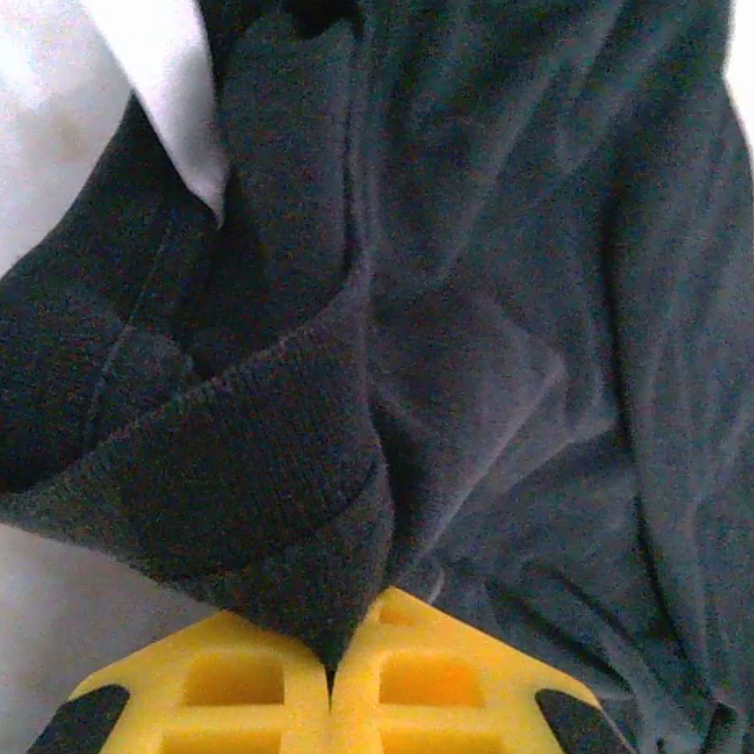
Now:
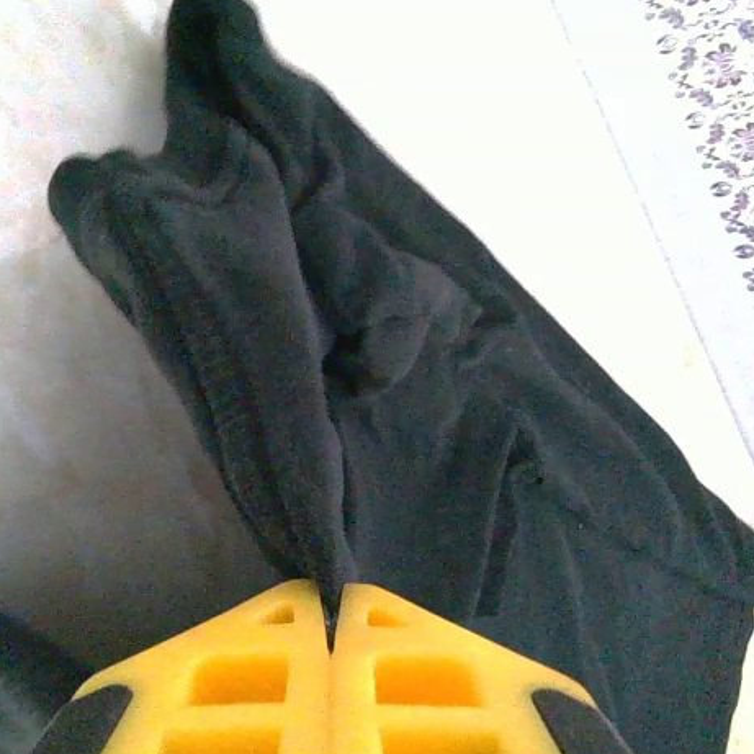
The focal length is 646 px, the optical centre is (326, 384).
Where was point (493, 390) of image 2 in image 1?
[627, 145]
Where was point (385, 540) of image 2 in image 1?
[479, 305]
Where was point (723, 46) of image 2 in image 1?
out of view
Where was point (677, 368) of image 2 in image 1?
out of view
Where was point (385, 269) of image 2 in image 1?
out of view
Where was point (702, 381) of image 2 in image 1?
out of view
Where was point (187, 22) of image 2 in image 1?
out of view
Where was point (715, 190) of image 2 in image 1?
out of view
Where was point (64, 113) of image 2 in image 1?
out of view
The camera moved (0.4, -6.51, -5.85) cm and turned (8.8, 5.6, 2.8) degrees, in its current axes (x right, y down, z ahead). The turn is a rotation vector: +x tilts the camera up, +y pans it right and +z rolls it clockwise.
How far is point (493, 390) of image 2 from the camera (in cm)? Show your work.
Same point in image 1: (627, 145)
Lens distortion: small
Corrected for the turn = (627, 145) rotated by (-8.8, -5.6, -2.8) degrees = (534, 248)
Parallax in y = 248 - 390 = -142 px
Pixels from centre = 248 - 384 = -136 px
Depth = (focal length * move down - pixels from centre * move ahead) / parallax = (646 * (-6.51) - (-136) * (-5.85)) / (-142) = (-4205.46 - 795.6) / (-142) = -5001.06 / (-142) = 35.2 cm
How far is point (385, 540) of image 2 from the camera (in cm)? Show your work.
Same point in image 1: (479, 305)
Lens distortion: small
Corrected for the turn = (479, 305) rotated by (-8.8, -5.6, -2.8) degrees = (411, 400)
Parallax in y = 400 - 540 = -140 px
Pixels from centre = 400 - 384 = 16 px
Depth = (focal length * move down - pixels from centre * move ahead) / parallax = (646 * (-6.51) - 16 * (-5.85)) / (-140) = (-4205.46 - (-93.6)) / (-140) = -4111.86 / (-140) = 29.4 cm
